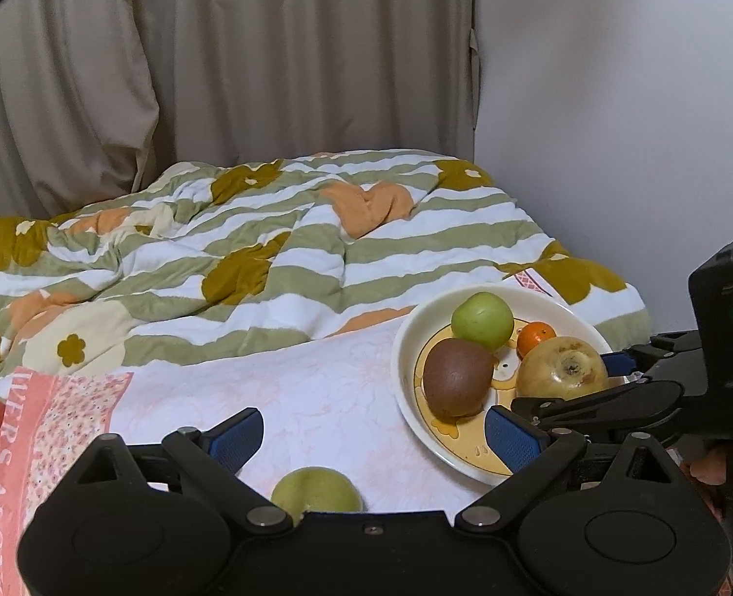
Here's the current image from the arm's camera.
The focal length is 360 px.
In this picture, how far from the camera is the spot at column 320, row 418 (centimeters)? 27 cm
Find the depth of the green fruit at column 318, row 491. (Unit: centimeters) 19 cm
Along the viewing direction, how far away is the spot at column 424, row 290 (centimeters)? 62 cm
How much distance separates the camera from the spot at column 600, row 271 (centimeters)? 53 cm
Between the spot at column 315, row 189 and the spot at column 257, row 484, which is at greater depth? the spot at column 315, row 189
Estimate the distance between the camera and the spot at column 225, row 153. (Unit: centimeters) 121 cm
